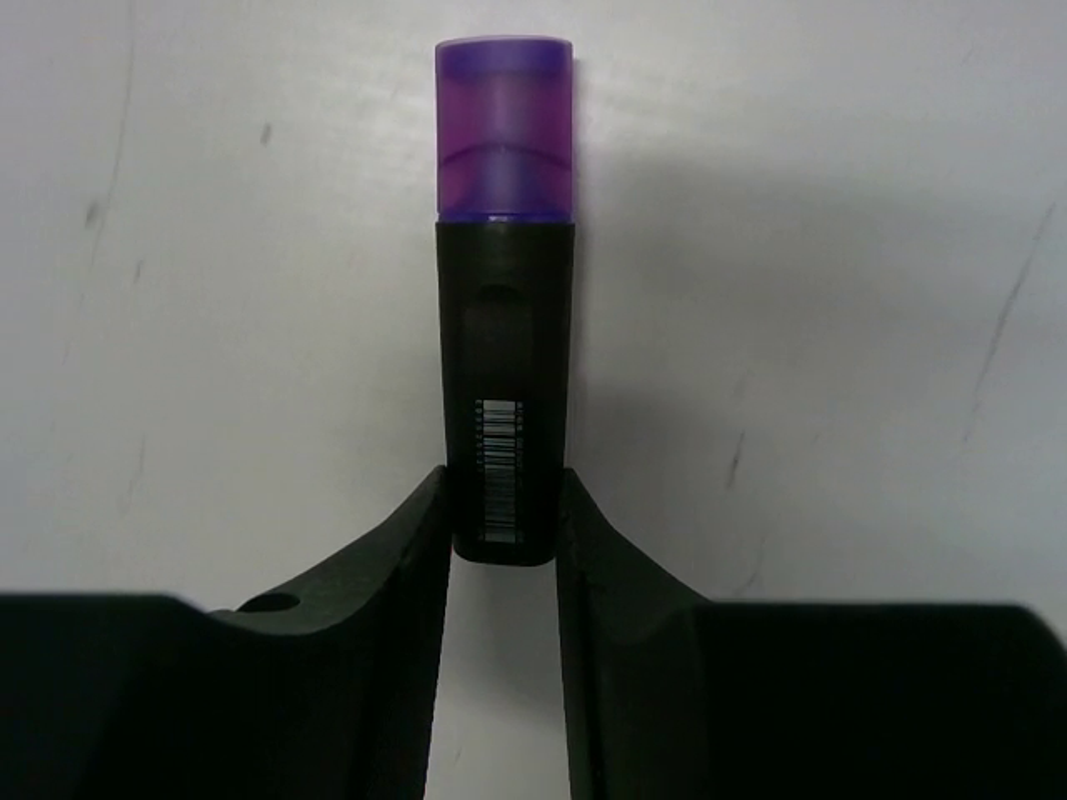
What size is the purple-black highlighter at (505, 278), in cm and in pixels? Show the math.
Actual span ≈ 10.2 cm
Edge pixels: (505, 37), (505, 562)
Apparent span = 562 - 37 = 525 px
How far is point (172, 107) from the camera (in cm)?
13.8
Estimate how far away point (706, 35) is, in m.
0.124
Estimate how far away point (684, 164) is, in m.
0.131
